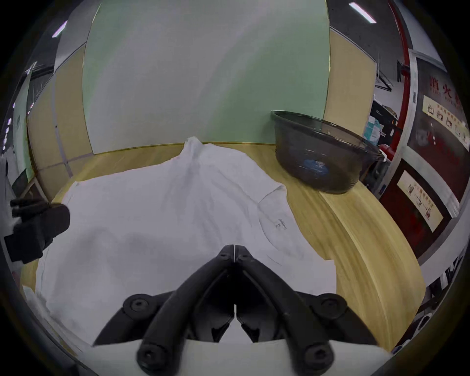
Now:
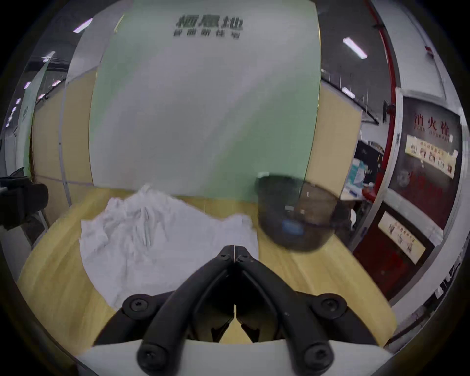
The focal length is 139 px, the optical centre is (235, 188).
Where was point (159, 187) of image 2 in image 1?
[162, 138]
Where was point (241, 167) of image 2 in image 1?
[252, 105]
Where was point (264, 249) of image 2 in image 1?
[290, 189]
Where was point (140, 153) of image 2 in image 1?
[139, 105]
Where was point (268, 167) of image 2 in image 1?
[280, 106]
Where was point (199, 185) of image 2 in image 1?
[206, 129]
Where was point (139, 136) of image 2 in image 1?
[136, 88]
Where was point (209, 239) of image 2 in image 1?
[222, 178]
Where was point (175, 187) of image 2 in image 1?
[180, 134]
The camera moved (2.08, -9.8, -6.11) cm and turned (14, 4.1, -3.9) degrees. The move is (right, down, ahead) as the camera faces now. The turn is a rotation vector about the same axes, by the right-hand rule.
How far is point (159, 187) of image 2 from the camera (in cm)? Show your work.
Match in image 1: (162, 138)
Lens distortion: too large to triangulate
Depth ≈ 57.9 cm
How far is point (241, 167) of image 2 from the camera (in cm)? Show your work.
Match in image 1: (252, 105)
Lens distortion: too large to triangulate
Depth ≈ 59.2 cm
